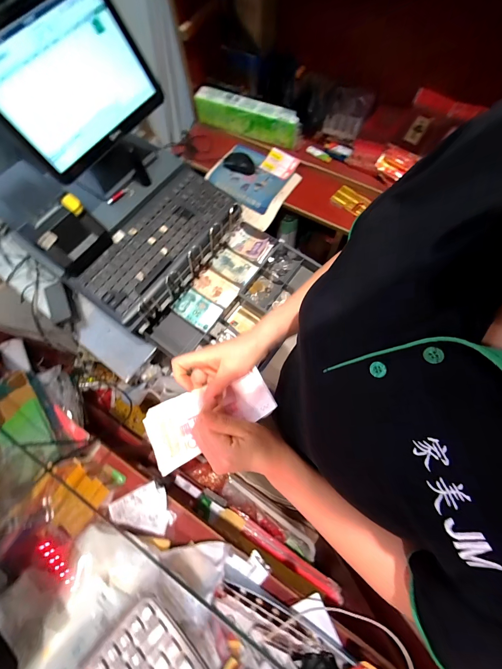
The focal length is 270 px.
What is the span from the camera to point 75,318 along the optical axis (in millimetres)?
697

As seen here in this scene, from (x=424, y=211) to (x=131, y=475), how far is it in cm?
65.9

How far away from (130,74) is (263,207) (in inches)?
15.58

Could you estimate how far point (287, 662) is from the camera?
451mm

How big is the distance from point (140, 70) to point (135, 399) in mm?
758

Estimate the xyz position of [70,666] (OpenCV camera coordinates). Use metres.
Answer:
(-0.260, 0.478, 0.389)

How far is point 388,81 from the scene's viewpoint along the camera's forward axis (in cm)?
73.8

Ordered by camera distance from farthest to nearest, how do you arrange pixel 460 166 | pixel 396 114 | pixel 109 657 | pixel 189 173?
pixel 396 114
pixel 189 173
pixel 109 657
pixel 460 166

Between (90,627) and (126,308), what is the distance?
0.53m

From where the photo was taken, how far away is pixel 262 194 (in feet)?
2.55

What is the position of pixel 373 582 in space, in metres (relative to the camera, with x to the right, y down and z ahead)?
(0.126, 0.254, 0.277)

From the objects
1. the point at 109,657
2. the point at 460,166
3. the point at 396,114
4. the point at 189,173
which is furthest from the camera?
the point at 396,114

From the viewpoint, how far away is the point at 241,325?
24.78 inches

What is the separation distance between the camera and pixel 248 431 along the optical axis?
0.986ft

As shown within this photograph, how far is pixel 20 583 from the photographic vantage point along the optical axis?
454 millimetres

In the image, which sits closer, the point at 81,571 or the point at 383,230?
the point at 383,230

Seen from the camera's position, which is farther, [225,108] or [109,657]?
[225,108]

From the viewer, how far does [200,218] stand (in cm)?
62.5

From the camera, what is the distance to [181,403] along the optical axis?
0.36 m

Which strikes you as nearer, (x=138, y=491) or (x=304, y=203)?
(x=138, y=491)

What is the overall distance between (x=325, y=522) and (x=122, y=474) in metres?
0.46

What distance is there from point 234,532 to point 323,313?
79.7 cm

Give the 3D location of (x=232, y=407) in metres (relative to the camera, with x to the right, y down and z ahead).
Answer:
(-0.024, 0.097, 0.360)
